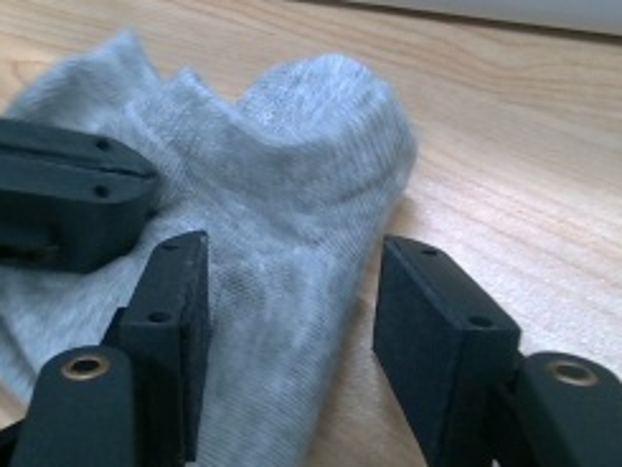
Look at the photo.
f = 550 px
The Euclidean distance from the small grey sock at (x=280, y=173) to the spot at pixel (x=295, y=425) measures 0.042 metres.
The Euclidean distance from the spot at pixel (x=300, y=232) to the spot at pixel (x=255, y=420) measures 0.033 metres.
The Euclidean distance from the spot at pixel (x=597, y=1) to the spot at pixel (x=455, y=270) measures 0.088 metres.
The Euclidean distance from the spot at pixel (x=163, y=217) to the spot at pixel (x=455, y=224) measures 0.062 metres.
